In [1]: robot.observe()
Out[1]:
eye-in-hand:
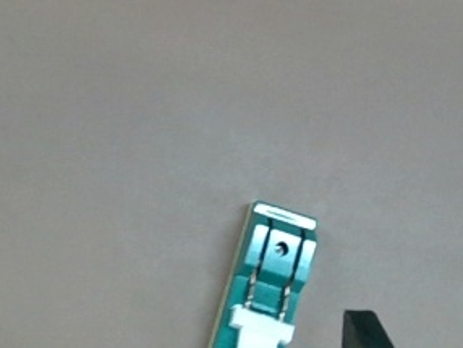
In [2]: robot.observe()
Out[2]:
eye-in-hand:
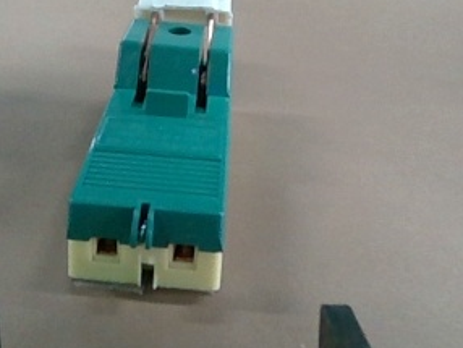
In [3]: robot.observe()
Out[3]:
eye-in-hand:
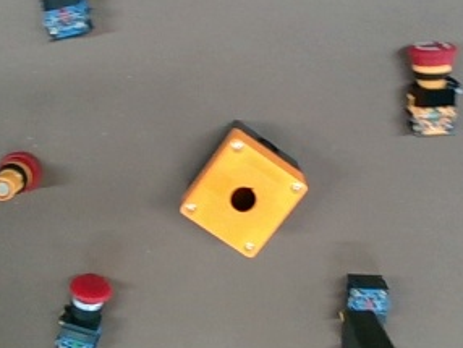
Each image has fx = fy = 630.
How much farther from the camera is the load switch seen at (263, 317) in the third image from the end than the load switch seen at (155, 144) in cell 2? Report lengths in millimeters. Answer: 191
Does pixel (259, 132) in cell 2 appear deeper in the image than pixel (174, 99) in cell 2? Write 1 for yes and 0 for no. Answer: 1
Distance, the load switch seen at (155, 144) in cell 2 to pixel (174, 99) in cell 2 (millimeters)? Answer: 24
